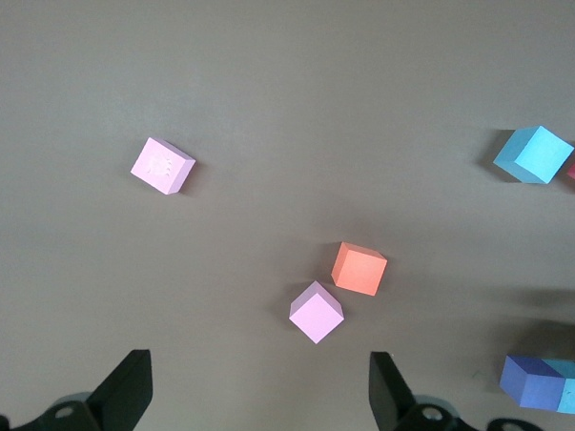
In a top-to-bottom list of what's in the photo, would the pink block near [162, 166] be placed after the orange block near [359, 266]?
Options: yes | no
no
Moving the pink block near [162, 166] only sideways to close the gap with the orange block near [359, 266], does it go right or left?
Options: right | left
right
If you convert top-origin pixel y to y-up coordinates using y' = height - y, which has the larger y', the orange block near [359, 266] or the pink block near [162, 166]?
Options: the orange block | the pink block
the pink block
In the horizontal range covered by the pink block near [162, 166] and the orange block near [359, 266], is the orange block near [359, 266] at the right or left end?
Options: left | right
right
